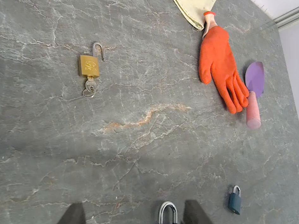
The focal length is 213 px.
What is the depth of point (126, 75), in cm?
30.9
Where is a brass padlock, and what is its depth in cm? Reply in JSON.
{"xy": [89, 66], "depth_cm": 26.6}
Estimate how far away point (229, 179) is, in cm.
38.6
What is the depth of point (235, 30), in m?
0.56
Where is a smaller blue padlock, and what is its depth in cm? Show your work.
Position in the image: (234, 201)
Endpoints: (233, 213), (236, 185)
Span in the image = √((236 - 233)² + (213 - 185)²) = 28 px
True span ≈ 4.7 cm
Depth = focal length · true span / span in the image = 213 · 4.7 / 28 = 35.8 cm
